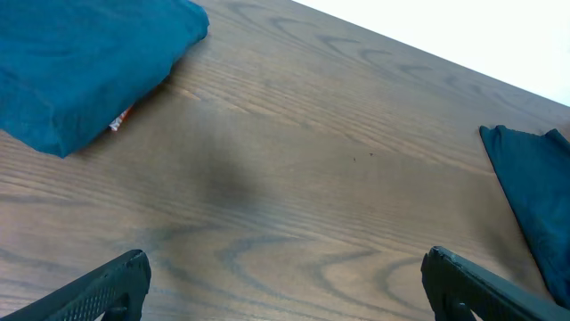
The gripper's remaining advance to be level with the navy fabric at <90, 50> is 23 centimeters.
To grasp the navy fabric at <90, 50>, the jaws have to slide left.
